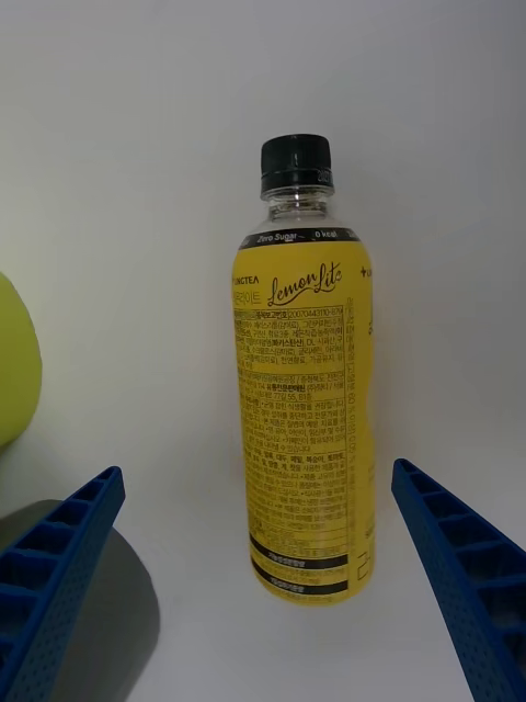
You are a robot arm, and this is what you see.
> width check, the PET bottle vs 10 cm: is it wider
No
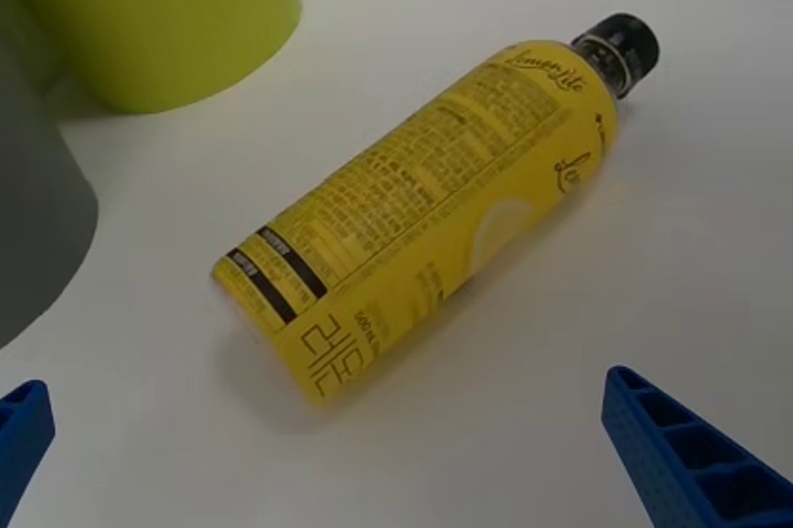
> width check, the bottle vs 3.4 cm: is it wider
Yes
